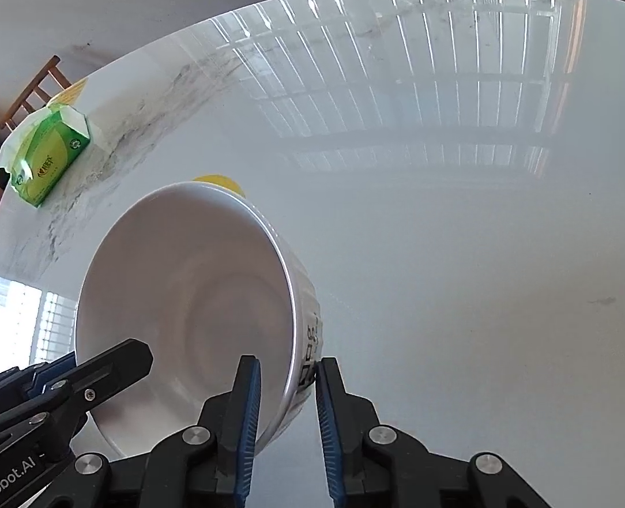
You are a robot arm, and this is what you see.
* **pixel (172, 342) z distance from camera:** 16.9 centimeters
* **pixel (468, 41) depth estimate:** 24.2 centimeters
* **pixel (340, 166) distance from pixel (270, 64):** 15.6 centimeters
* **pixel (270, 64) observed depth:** 31.1 centimeters
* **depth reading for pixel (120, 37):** 97.1 centimeters
